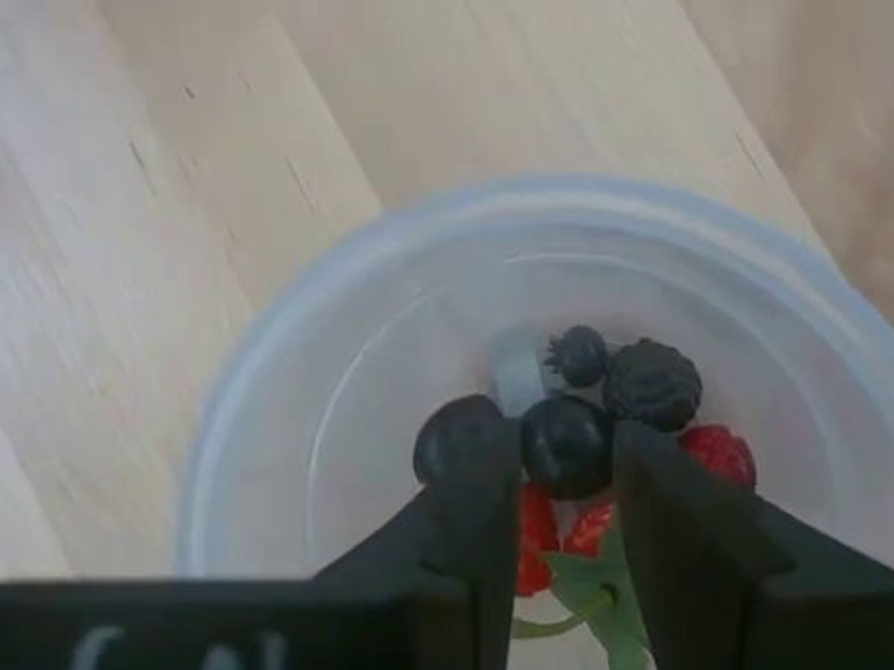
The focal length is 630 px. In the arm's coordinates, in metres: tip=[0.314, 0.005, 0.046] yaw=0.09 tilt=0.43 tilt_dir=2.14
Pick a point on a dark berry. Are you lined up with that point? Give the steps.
Dark berry: at (577, 361)
Going straight down, the gripper lands at: (605, 423)
Error right in the image ≈ -0.005 m
Error up in the image ≈ 0.016 m
Image right, in the arm's axes = (cos(yaw), sin(yaw)) = (cos(0.09), sin(0.09)) = (0.996, 0.090)
Image up, in the arm's axes = (-sin(yaw), cos(yaw)) = (-0.090, 0.996)
Move = error right × image right + error up × image up = -0.005 × (0.996, 0.090) + 0.016 × (-0.090, 0.996) = (-0.006, 0.015) m
New position = tip + move = (0.314, 0.005) + (-0.006, 0.015) = (0.308, 0.020) m
Distance to move = √((-0.006)² + 0.015²) = 0.016 m
Lined up (within 0.02 m)? 0.016 < 0.02, so yes
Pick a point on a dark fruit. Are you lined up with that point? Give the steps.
Dark fruit: at (655, 386)
Going straight down, the gripper lands at: (605, 423)
Error right in the image ≈ 0.013 m
Error up in the image ≈ 0.011 m
Image right, in the arm's axes = (cos(yaw), sin(yaw)) = (cos(0.09), sin(0.09)) = (0.996, 0.090)
Image up, in the arm's axes = (-sin(yaw), cos(yaw)) = (-0.090, 0.996)
Move = error right × image right + error up × image up = 0.013 × (0.996, 0.090) + 0.011 × (-0.090, 0.996) = (0.012, 0.012) m
New position = tip + move = (0.314, 0.005) + (0.012, 0.012) = (0.326, 0.017) m
Distance to move = √(0.012² + 0.012²) = 0.017 m
Lined up (within 0.02 m)? 0.017 < 0.02, so yes
